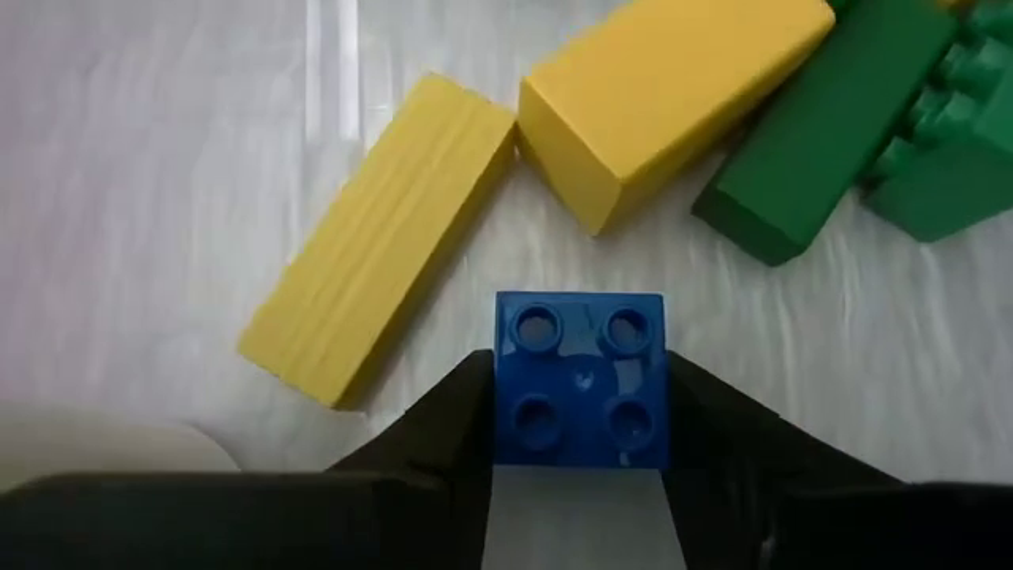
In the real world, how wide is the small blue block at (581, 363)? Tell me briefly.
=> About 3.0 cm.
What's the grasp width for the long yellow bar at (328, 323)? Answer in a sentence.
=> It's about 2.6 cm across.
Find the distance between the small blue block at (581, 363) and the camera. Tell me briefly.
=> Approximately 9.0 cm.
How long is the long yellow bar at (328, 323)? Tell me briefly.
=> 7.1 cm, roughly.
